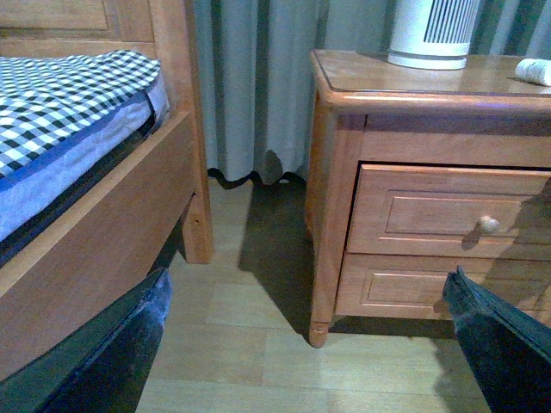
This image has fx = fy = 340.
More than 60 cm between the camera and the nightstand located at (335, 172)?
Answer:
No
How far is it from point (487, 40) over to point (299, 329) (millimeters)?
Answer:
812 mm
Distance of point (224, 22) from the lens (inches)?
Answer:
35.4 in
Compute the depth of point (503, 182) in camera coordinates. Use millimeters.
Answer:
443 mm
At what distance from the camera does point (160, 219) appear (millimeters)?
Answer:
519 mm
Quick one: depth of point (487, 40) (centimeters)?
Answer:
82.3 cm
